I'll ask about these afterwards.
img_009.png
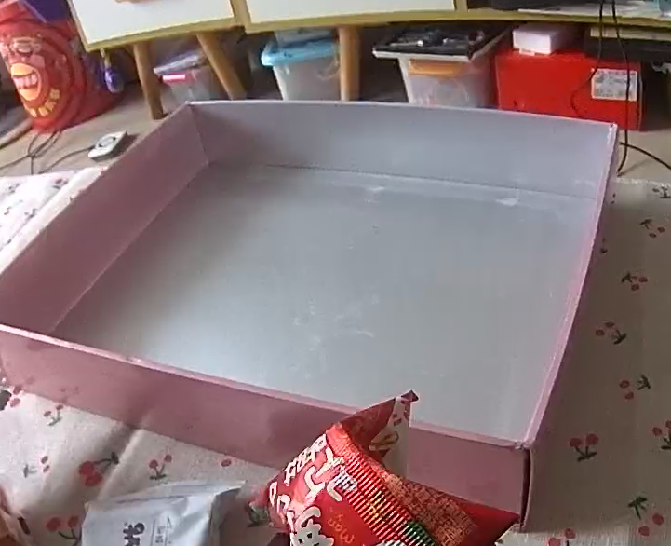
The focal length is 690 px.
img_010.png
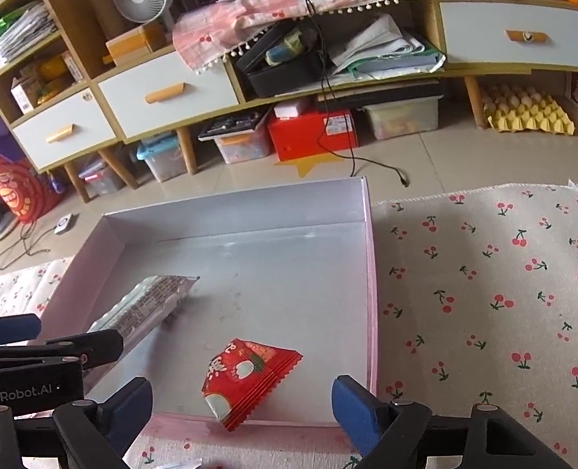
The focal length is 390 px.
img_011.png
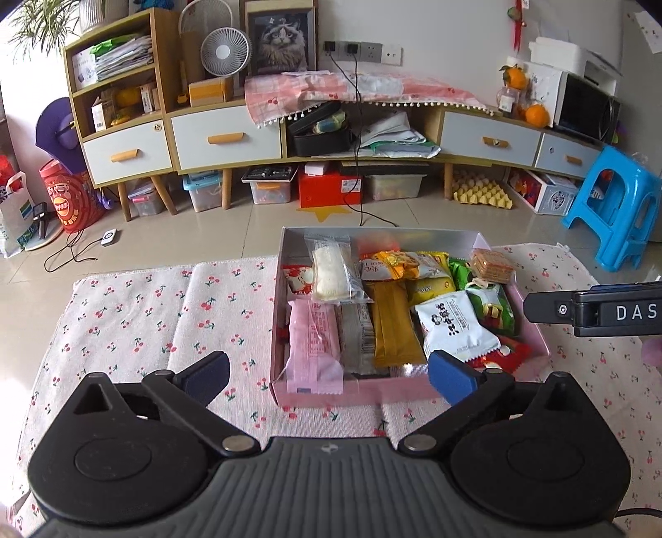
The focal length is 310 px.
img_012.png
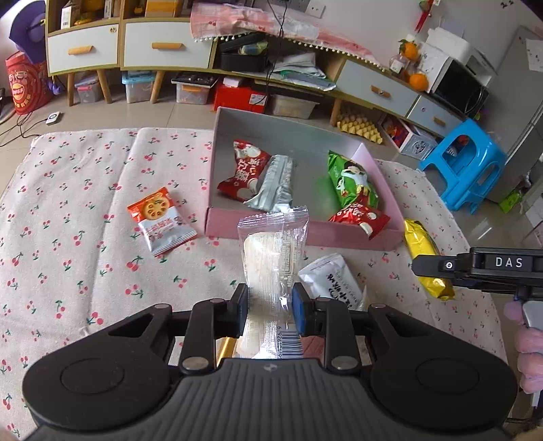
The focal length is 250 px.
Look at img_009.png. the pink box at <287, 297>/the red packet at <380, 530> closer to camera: The red packet
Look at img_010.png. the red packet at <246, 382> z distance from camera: 176 millimetres
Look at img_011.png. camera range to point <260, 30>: 826 millimetres
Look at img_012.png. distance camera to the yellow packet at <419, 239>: 200 millimetres
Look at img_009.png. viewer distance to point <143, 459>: 260 millimetres
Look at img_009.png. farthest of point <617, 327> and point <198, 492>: Point <617, 327>
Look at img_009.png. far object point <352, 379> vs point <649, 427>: Point <352, 379>
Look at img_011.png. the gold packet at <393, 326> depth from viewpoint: 260 millimetres
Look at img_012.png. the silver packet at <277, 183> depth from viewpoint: 258 millimetres
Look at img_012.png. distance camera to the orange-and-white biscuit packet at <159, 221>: 238 millimetres
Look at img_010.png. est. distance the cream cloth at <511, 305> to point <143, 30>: 1002 millimetres
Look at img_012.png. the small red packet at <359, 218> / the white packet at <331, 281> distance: 76 millimetres
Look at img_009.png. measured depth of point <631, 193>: 331 millimetres
